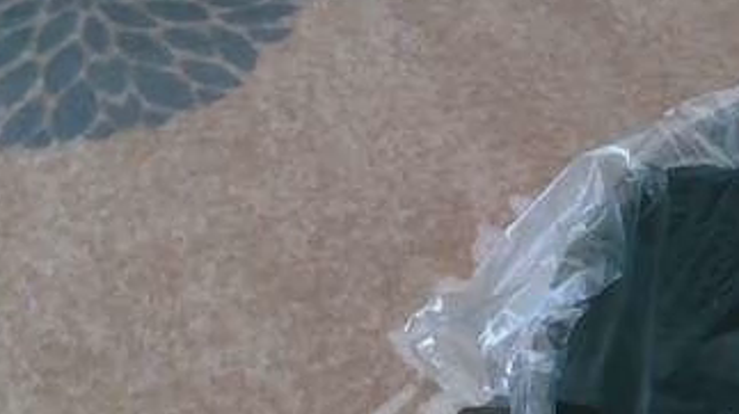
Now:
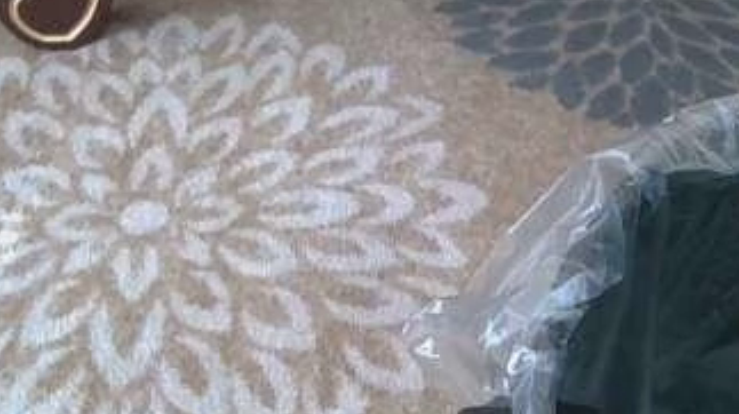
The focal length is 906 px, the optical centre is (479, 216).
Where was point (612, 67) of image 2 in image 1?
[34, 79]
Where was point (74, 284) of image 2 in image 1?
out of view
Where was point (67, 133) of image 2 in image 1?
out of view
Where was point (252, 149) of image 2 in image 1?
out of view
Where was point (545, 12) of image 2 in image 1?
out of view
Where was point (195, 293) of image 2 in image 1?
out of view
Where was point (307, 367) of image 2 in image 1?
out of view
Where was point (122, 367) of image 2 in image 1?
out of view
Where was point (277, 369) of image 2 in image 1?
out of view
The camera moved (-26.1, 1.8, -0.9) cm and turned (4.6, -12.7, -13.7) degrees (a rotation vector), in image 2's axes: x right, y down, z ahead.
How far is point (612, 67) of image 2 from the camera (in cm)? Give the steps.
Same point in image 1: (34, 79)
Lens distortion: small
Corrected for the turn = (34, 79) rotated by (-4.6, 12.7, 13.7) degrees = (296, 90)
Parallax in x = 296 - 612 = -316 px
Pixels from centre = 296 - 479 = -183 px
Depth = (focal length * move right - pixels from centre * move ahead) / parallax = (906 * (-26.1) - (-183) * (-0.9)) / (-316) = (-23646.6 - 164.7) / (-316) = -23811.3 / (-316) = 75.4 cm
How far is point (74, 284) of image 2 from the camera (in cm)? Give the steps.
Same point in image 1: out of view, so can't triangulate
Estimated depth ~ 56.1 cm
